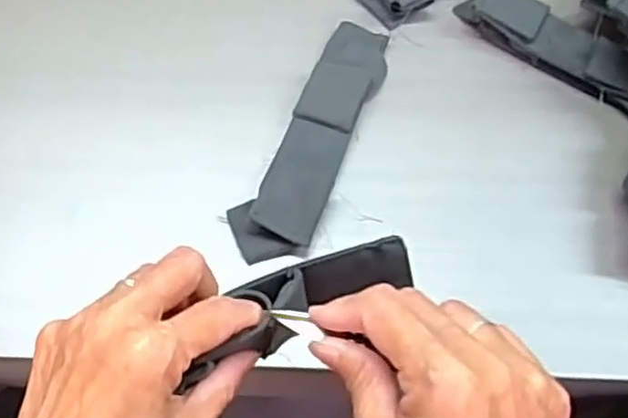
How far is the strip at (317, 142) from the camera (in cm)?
52.9
